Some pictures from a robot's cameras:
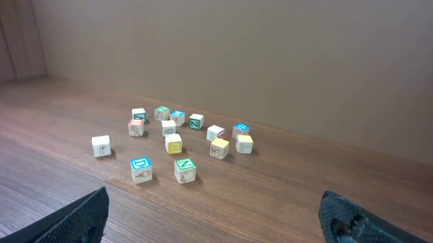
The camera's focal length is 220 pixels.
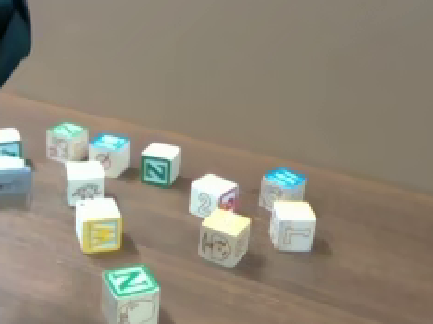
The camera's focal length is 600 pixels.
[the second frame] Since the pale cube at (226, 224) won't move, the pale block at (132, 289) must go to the right in the image to meet it.
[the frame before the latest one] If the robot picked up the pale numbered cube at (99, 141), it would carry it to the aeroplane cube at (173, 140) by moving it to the right in the frame.
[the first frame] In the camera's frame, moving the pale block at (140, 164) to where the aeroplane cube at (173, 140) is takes 4.1 cm to the right, 3.3 cm up and 8.2 cm forward.
